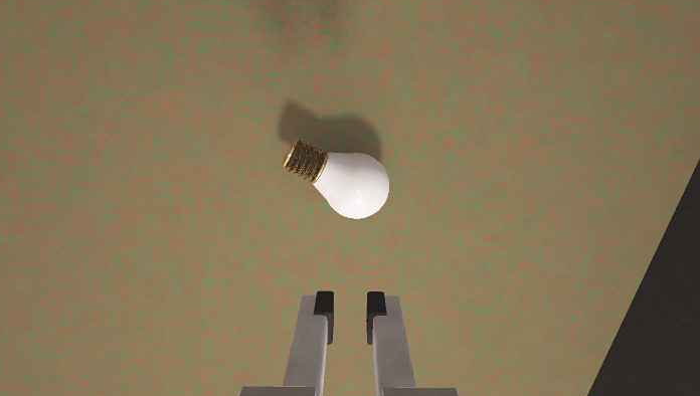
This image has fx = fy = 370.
Point [16, 250] — depth in m? -> 0.291 m
The bulb seen at [341, 178] — depth in m? -> 0.258 m
Point [275, 86] — depth in m? -> 0.273 m
Point [128, 202] — depth in m? -> 0.288 m
Point [253, 171] — depth in m? -> 0.292 m
